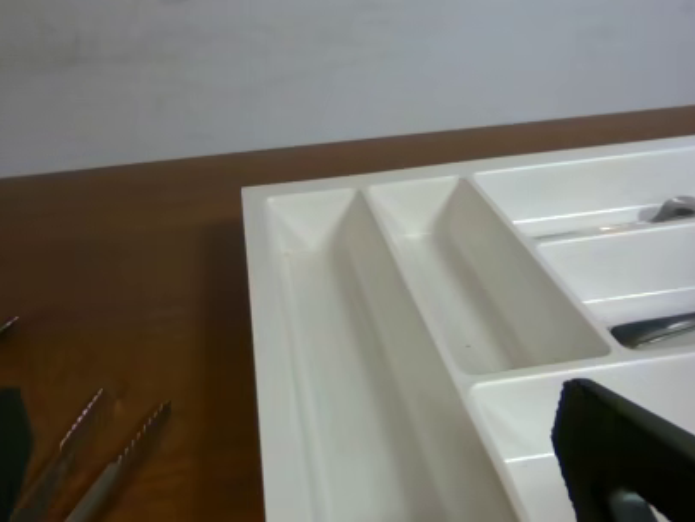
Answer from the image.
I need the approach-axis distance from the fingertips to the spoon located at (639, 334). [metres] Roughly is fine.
0.20

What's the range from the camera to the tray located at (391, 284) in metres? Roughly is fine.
0.35

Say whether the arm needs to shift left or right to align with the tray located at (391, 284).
right

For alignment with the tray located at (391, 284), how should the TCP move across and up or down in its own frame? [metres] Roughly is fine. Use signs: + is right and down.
(0.06, 0.12)

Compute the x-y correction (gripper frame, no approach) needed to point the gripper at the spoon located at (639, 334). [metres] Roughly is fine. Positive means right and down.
(0.21, 0.14)

